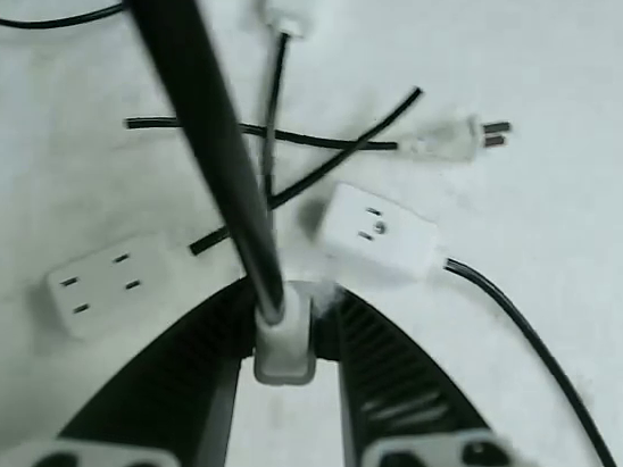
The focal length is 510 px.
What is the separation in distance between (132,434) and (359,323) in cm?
5.5

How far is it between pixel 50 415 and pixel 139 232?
0.260 ft

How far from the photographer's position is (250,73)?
0.253 m

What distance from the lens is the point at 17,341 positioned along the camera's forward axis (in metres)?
0.207

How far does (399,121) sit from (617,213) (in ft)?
0.377

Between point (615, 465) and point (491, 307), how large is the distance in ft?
0.265

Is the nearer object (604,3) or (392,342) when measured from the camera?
(392,342)

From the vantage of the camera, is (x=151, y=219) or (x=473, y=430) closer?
(x=473, y=430)

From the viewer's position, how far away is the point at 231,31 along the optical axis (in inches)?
10.19

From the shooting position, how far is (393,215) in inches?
8.62

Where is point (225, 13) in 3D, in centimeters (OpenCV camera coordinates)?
(-4.4, -11.2, 26.2)

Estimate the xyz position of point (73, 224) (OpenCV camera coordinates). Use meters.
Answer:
(-0.103, -0.004, 0.223)

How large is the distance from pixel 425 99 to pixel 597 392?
156 millimetres

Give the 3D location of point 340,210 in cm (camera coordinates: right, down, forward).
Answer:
(1.2, -1.0, 21.6)

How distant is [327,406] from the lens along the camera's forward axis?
0.692 feet

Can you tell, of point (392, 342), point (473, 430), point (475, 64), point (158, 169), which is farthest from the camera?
point (475, 64)

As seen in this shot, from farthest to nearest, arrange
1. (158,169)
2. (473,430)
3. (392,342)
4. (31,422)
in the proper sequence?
1. (158,169)
2. (31,422)
3. (392,342)
4. (473,430)

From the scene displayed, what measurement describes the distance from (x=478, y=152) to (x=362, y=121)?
0.059m

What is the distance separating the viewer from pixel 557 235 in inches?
9.58

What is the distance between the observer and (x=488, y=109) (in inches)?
10.23

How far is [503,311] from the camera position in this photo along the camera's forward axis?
0.230 metres

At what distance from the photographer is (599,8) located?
286 mm

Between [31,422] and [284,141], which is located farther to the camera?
[284,141]
